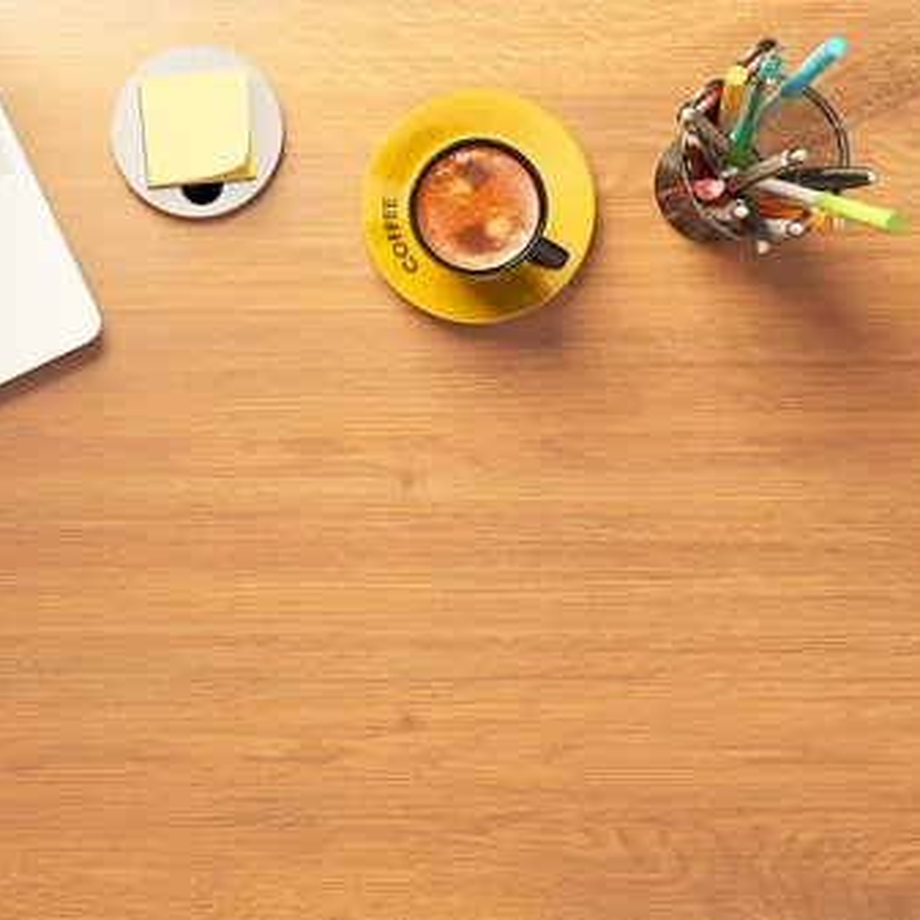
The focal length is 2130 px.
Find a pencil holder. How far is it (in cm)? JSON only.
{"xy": [702, 159], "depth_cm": 115.7}
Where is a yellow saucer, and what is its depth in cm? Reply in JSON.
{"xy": [408, 170], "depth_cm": 119.2}
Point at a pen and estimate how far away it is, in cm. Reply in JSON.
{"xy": [834, 206], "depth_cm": 109.1}
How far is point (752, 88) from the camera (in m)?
1.112
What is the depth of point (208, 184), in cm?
119.8
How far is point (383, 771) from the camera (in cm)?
119.2
